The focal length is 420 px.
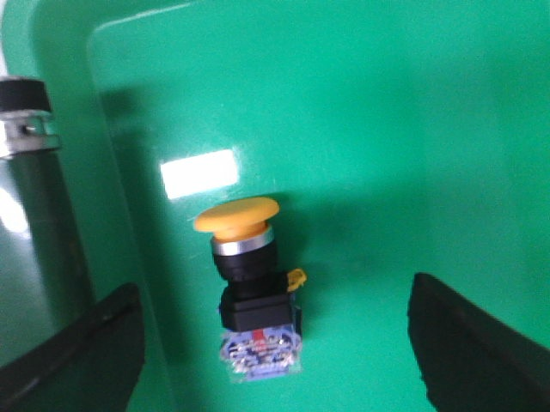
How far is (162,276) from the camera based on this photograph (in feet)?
0.695

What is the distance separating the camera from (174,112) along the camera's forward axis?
206mm

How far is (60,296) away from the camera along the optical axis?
0.490 ft

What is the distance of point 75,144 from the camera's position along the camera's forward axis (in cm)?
17.8

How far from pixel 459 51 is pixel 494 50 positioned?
0.016 m

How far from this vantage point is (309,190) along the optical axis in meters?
0.207

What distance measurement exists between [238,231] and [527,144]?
5.63 inches

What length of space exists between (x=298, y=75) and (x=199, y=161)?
6.3 cm

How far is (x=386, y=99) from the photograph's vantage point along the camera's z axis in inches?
7.96

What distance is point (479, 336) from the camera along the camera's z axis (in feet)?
0.268

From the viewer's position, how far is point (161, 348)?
0.705ft

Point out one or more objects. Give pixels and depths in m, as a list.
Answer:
- green bin (361, 129): 0.204 m
- button (247, 275): 0.181 m
- metal clamp (31, 136): 0.145 m

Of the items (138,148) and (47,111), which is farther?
(138,148)

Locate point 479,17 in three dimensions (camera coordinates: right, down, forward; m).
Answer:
(0.096, -0.083, 0.198)

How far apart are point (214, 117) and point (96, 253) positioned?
82 millimetres

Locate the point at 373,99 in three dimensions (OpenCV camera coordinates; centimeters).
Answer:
(4.8, -4.6, 20.2)

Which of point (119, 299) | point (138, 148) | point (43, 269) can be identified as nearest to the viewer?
point (119, 299)

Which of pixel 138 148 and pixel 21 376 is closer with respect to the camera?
pixel 21 376
